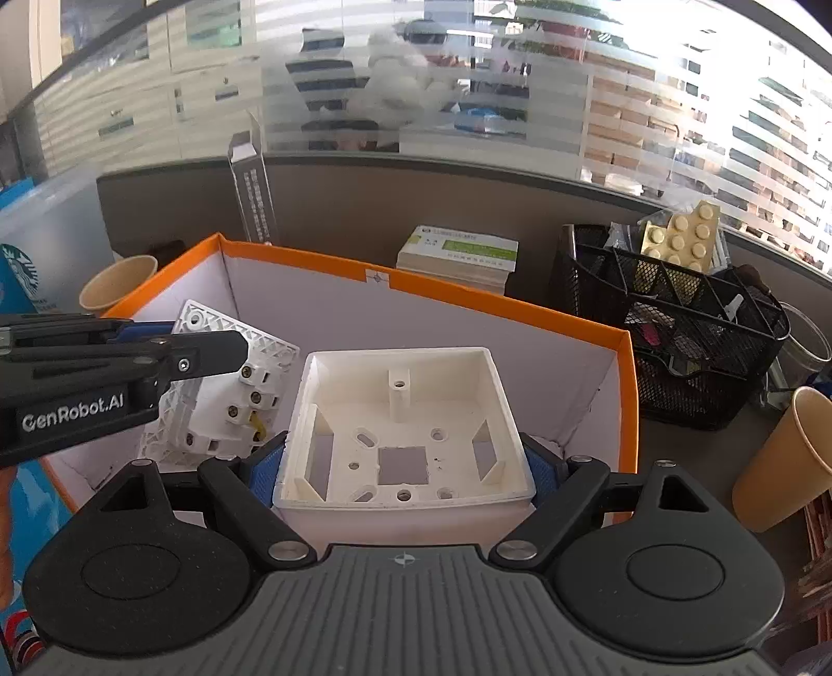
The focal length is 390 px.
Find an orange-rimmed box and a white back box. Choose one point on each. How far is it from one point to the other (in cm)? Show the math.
Orange-rimmed box: pixel (627, 395), depth ≈ 15.2 cm
White back box: pixel (411, 427), depth ≈ 15.2 cm
Difference across the image ≈ 9.8 cm
Depth difference = 15.2 - 15.2 = 0.0 cm
Distance = sqrt(difference across the image^2 + depth difference^2) = sqrt(9.8^2 + 0.0^2) = 9.8 cm
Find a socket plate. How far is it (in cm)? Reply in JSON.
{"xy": [224, 395], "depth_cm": 16.7}
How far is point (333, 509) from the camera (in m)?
0.097
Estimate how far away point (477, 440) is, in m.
0.144
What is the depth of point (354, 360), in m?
0.162
